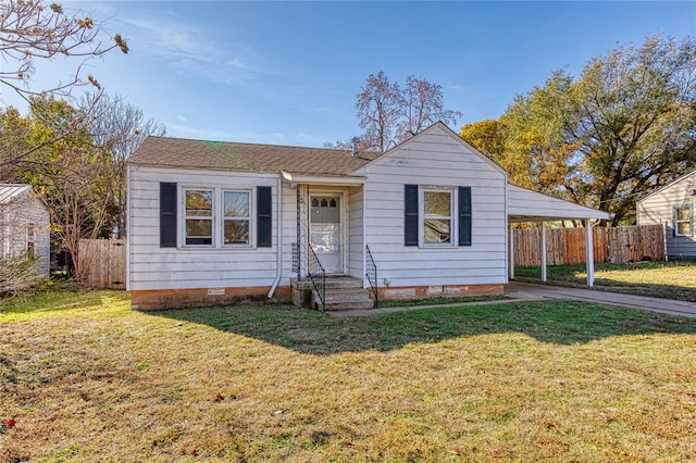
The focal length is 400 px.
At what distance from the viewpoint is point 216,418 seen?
326 cm

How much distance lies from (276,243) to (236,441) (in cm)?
651

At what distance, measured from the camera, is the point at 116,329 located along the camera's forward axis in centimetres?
648

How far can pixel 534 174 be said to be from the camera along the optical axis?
2308cm

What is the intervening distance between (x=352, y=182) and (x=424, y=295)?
127 inches

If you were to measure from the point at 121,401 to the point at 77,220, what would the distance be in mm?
13151

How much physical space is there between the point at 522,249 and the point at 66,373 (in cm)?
1764

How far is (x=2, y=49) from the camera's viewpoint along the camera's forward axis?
3.76 meters

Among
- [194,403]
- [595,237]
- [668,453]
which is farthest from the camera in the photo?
[595,237]

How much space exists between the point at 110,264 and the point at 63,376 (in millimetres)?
9948

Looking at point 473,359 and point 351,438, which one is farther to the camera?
point 473,359

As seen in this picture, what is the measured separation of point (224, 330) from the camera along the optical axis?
6.25m

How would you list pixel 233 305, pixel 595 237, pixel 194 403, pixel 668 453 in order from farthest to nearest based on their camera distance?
pixel 595 237, pixel 233 305, pixel 194 403, pixel 668 453

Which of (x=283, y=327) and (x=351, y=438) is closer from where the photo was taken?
(x=351, y=438)

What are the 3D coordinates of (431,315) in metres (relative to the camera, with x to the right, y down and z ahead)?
(1.52, 1.54, 7.34)

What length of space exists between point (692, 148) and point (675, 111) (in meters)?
2.45

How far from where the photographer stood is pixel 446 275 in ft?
32.1

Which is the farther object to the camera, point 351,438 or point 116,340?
point 116,340

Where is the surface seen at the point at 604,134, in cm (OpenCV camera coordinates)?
(1392, -529, 2184)

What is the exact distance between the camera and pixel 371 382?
4051 mm

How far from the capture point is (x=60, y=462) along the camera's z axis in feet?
8.75

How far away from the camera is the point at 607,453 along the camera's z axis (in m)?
2.70

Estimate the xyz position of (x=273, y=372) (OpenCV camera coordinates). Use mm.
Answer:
(-808, 1527, 4355)
